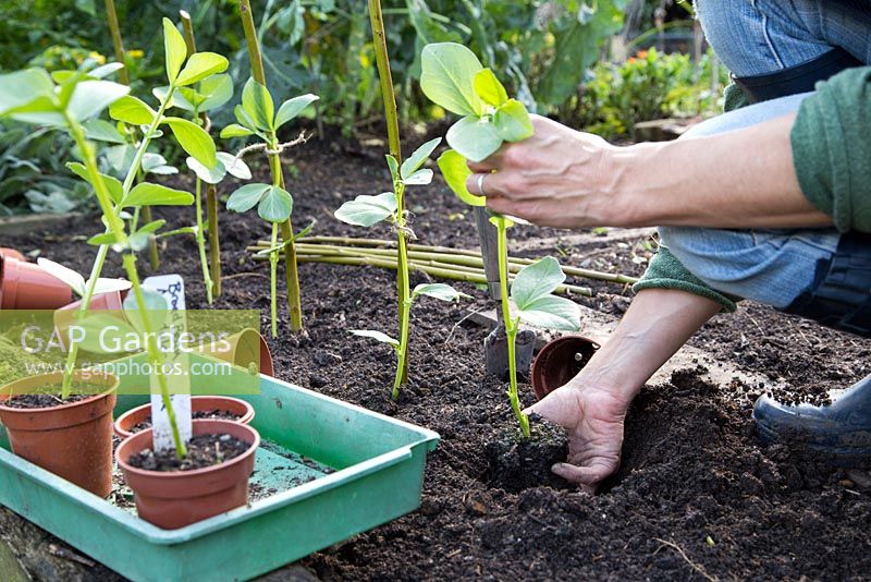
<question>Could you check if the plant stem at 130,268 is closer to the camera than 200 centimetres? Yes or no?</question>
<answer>yes</answer>
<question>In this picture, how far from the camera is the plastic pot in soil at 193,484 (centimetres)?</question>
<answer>~102.7 centimetres</answer>
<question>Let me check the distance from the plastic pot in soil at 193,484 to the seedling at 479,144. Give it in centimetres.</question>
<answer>~32.3 centimetres</answer>
